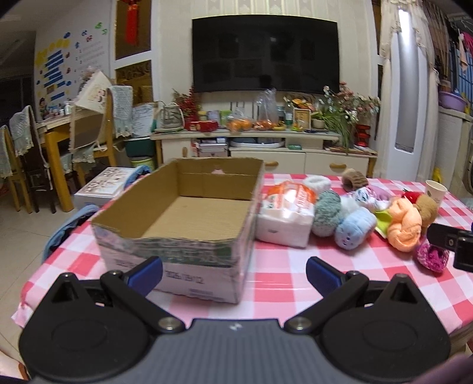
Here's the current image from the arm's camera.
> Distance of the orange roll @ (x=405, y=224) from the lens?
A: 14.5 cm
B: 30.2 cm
B
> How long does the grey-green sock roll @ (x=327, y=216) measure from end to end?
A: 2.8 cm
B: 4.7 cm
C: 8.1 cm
C
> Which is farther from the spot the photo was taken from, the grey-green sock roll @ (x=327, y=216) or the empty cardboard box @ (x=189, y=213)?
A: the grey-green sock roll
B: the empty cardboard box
B
